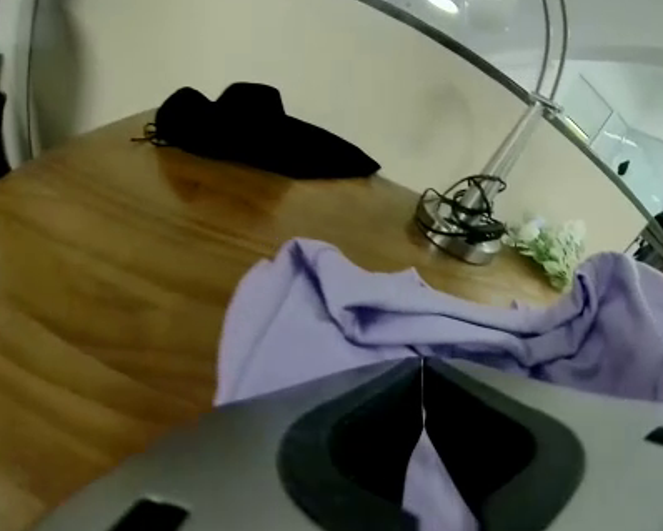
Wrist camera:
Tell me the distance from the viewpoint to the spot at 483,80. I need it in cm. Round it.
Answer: 30 cm
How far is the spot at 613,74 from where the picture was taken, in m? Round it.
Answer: 1.23 m
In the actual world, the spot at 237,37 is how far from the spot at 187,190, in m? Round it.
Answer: 0.30 m
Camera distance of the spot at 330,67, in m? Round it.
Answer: 0.34 m
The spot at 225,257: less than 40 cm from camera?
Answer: Yes
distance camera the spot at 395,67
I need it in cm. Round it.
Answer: 32 cm
